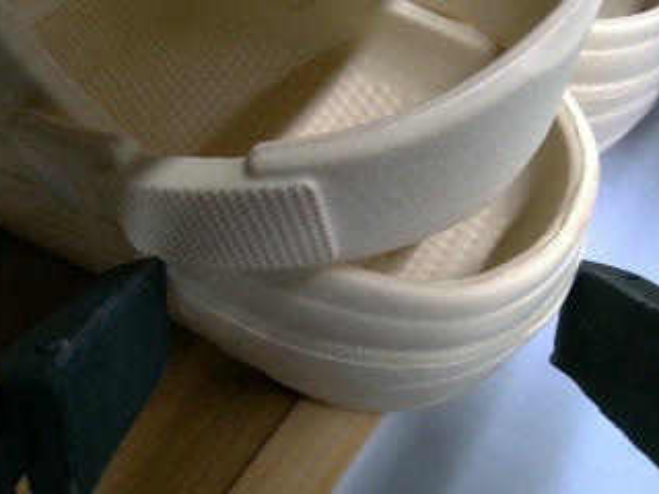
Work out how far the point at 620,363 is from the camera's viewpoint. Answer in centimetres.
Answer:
7.6 centimetres
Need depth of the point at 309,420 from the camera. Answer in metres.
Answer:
0.116 metres
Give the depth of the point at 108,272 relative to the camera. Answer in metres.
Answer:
0.079 metres
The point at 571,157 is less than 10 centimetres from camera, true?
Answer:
yes
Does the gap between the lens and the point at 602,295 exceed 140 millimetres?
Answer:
no
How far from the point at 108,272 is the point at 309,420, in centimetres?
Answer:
6.5 centimetres
